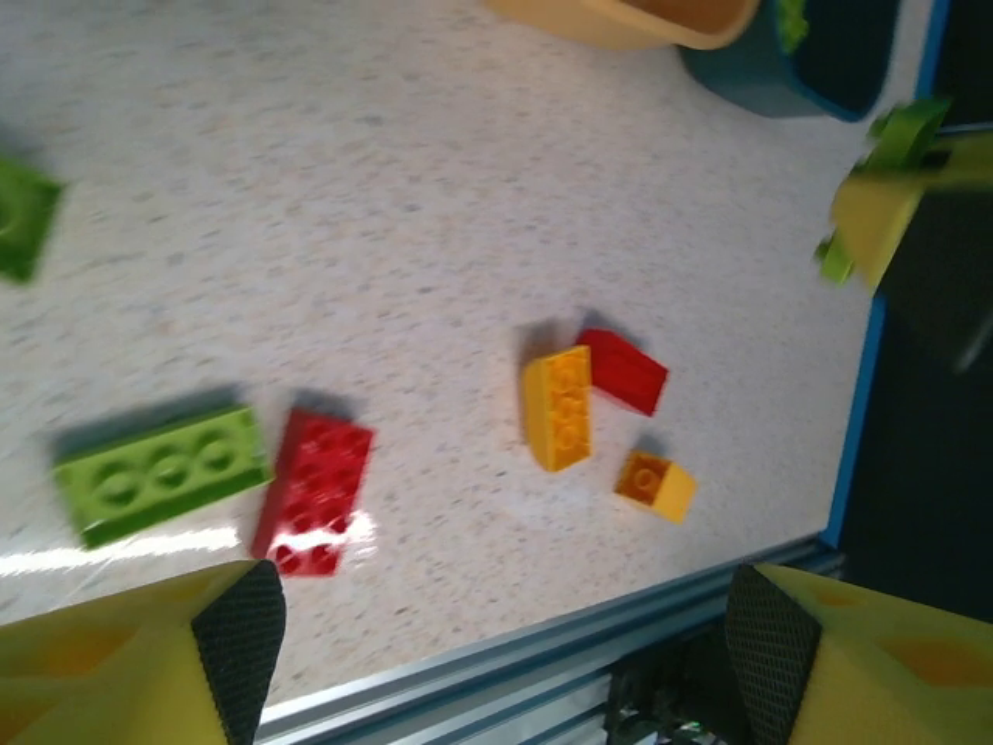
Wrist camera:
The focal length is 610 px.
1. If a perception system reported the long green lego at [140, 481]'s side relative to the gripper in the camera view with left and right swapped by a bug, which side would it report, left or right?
Right
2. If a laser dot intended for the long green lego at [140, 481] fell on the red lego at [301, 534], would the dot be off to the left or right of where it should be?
Right
